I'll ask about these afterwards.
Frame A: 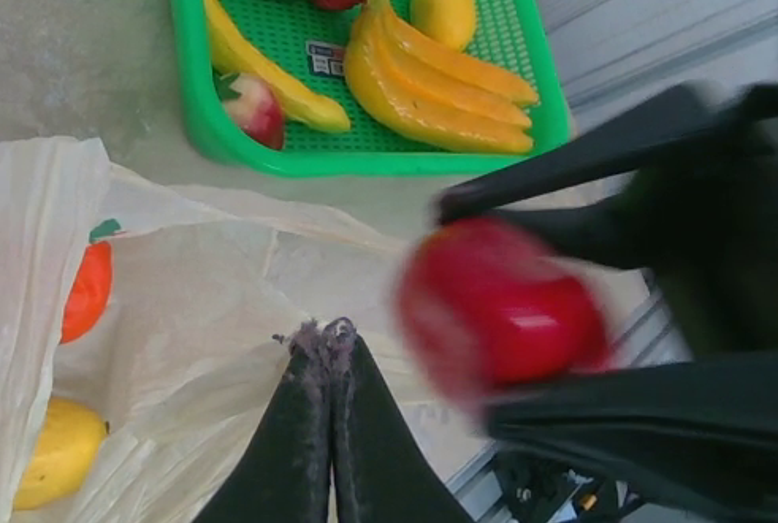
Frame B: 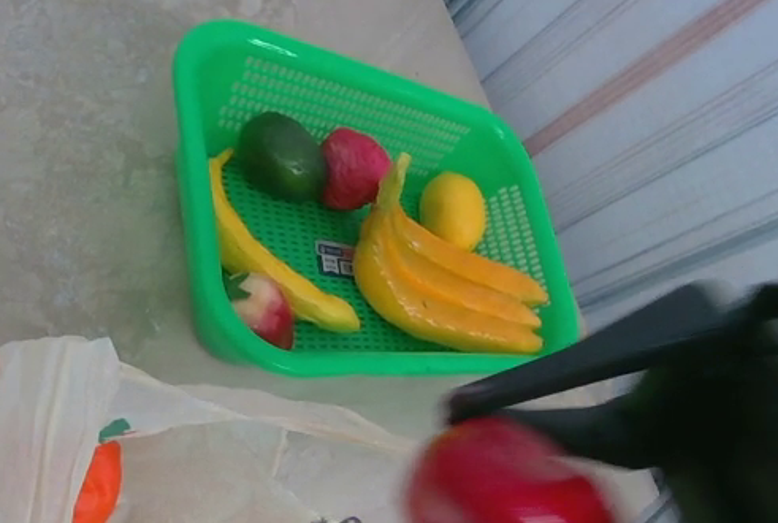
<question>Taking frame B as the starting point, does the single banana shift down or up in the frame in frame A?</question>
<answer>Up.</answer>
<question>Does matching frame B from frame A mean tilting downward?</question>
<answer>No.</answer>
